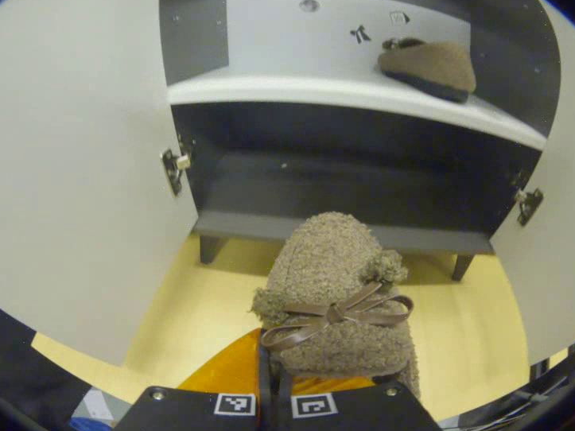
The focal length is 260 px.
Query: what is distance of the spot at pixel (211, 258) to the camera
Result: Approx. 11.5in.
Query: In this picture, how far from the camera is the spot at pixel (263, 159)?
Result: Approx. 11.2in.
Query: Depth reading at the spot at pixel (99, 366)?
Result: Approx. 6.5in.
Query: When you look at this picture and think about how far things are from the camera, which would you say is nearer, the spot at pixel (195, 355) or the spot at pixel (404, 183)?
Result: The spot at pixel (195, 355).
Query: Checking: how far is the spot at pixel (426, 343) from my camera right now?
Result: Approx. 8.0in.
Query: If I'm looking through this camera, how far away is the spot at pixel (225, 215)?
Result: Approx. 8.2in.
